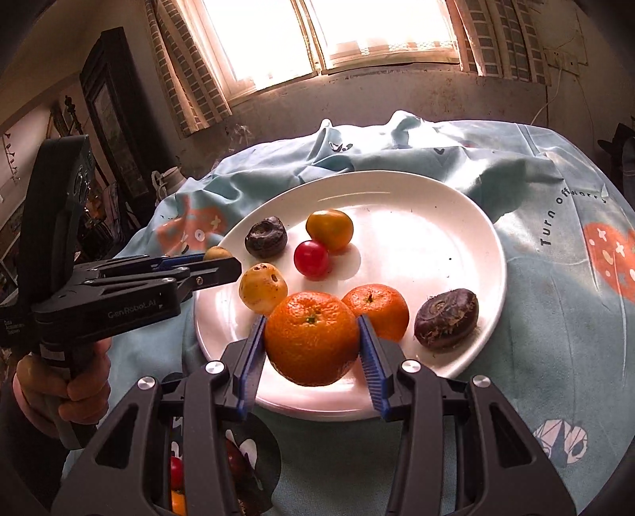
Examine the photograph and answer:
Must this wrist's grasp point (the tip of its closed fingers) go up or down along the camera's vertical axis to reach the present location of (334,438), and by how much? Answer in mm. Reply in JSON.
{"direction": "down", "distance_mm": 66}

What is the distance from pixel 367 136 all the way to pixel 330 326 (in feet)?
1.348

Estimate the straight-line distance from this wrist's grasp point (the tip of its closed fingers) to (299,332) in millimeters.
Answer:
32

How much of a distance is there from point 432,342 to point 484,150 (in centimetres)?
26.9

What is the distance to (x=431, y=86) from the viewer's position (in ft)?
2.148

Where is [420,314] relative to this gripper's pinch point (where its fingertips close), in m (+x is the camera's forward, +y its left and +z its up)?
(0.005, -0.062, 0.003)

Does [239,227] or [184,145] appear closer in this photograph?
[239,227]

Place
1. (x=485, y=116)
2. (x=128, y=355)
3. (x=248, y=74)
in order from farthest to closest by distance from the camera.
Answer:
(x=248, y=74)
(x=485, y=116)
(x=128, y=355)

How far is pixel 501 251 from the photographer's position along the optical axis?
0.132 metres

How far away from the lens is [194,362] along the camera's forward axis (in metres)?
0.156

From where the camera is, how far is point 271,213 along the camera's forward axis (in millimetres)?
275

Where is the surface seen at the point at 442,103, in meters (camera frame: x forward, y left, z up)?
(0.688, -0.482, 0.585)

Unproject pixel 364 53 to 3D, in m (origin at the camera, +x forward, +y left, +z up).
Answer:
(0.647, -0.182, 0.755)

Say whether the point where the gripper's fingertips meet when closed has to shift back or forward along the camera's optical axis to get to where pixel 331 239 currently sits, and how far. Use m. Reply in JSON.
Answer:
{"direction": "forward", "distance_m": 0.075}

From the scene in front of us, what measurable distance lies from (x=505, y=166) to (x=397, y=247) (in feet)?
0.550

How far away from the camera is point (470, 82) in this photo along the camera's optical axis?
57.3cm

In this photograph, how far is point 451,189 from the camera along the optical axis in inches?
7.76

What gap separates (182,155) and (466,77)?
1.553m

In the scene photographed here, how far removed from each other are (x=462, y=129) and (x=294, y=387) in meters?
0.474

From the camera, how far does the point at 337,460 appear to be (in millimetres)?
102

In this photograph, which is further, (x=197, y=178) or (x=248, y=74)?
(x=197, y=178)

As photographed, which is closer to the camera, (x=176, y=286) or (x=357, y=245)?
(x=176, y=286)

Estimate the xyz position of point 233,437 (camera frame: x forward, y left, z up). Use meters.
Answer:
(0.114, 0.050, -0.109)

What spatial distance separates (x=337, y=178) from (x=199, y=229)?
20.0cm

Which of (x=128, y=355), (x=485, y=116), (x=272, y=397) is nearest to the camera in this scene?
(x=272, y=397)

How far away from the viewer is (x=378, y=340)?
0.095 metres

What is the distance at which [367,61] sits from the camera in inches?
25.99
